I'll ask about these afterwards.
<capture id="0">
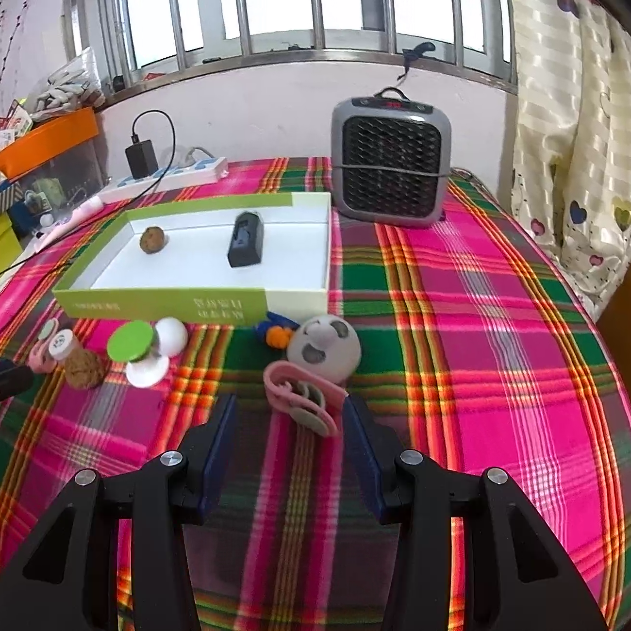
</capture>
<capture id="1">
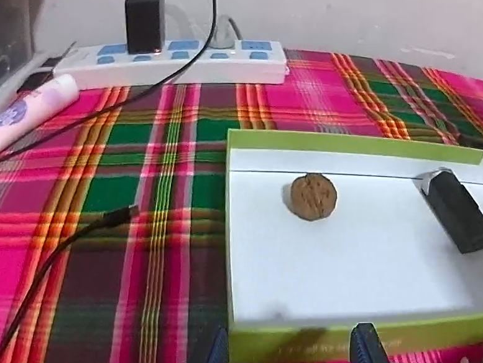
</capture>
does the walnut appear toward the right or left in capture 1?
Right.

